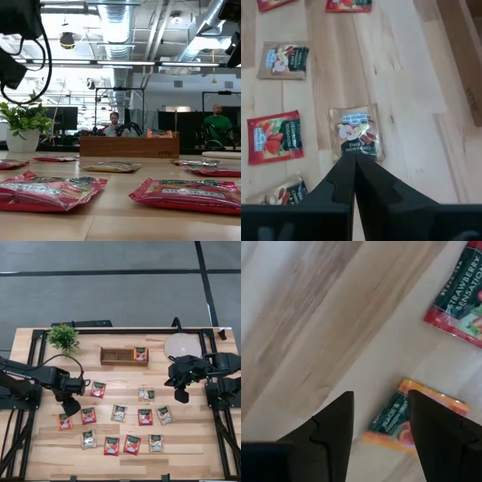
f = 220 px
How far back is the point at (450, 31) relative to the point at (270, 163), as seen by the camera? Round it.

Around 0.06 m

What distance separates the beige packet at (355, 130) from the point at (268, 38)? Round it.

Around 0.21 m

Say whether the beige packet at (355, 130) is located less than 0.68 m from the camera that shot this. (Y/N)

Y

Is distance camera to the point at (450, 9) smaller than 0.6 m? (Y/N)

Y

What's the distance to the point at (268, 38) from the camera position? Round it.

Around 0.34 m

